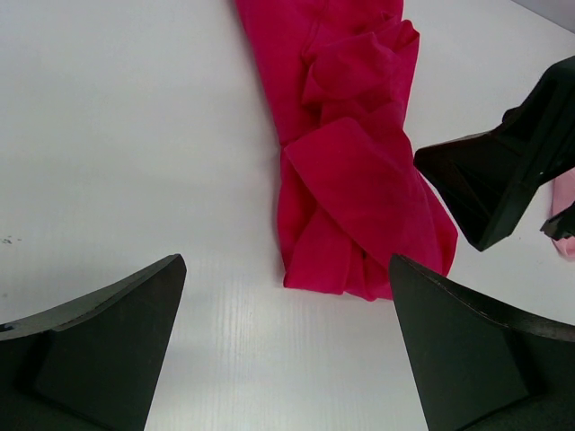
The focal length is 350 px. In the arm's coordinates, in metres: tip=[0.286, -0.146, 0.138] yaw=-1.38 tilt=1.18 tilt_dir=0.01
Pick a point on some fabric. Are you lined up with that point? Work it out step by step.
Fabric: at (336, 58)
Spot straight below the gripper: (219, 283)
Error right in the picture ~ 0.072 m
Error up in the picture ~ 0.176 m
Picture right, in the arm's axes = (cos(yaw), sin(yaw)) = (cos(-1.38), sin(-1.38)) = (0.190, -0.982)
Picture up, in the arm's axes = (-sin(yaw), cos(yaw)) = (0.982, 0.190)
Move = error right * picture right + error up * picture up = 0.072 * (0.190, -0.982) + 0.176 * (0.982, 0.190) = (0.187, -0.037) m
Target = tip + move = (0.286, -0.146) + (0.187, -0.037) = (0.473, -0.183) m
Length of the move = sqrt(0.187**2 + (-0.037)**2) = 0.191 m
Lined up (within 0.02 m)? 0.191 >= 0.02, so no
